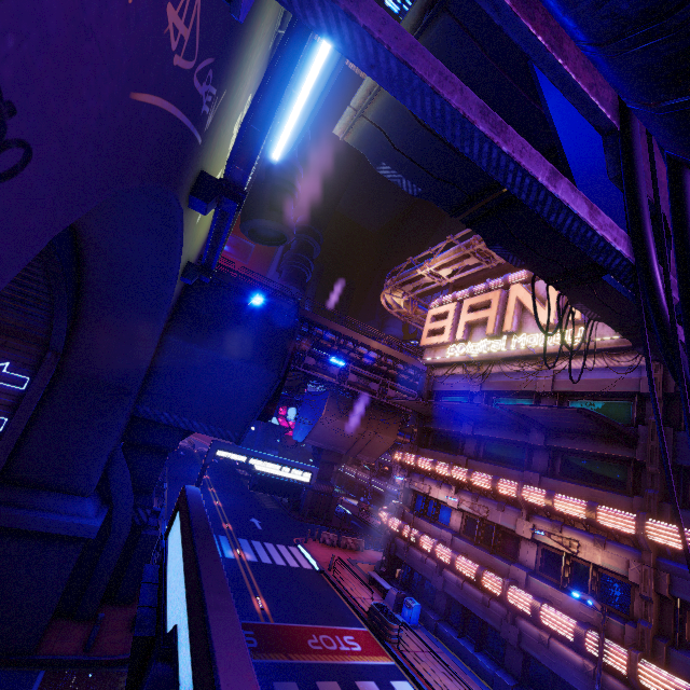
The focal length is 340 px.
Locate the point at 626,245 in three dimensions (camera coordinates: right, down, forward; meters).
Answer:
(2.19, -0.78, 2.69)

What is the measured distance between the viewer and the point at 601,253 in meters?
2.72

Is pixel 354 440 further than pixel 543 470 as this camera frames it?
Yes

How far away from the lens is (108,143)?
7.70ft

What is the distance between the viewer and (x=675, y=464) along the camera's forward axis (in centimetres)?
1378

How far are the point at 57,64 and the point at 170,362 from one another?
46.1ft

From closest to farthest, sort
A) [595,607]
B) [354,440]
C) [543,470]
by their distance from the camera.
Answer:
[595,607] → [543,470] → [354,440]

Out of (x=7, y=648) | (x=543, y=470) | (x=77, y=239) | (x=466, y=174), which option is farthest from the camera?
(x=543, y=470)

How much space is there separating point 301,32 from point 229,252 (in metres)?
75.1

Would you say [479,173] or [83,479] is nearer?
[479,173]

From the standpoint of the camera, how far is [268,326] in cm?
1532

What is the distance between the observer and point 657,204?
263 centimetres

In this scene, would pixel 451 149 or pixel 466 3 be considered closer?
pixel 466 3

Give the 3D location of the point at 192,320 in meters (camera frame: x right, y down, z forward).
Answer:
(-6.16, -0.98, 13.92)

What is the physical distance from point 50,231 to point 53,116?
0.70m

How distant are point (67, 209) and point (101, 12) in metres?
1.08

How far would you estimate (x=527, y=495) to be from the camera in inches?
687

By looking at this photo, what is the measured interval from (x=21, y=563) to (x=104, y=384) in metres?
5.83

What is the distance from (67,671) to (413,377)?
31.8 m

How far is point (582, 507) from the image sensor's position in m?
15.2

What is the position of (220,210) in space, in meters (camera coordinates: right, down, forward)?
(-2.69, -2.90, 7.45)

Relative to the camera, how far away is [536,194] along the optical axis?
2.37 metres

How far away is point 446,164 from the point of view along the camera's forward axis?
8320mm
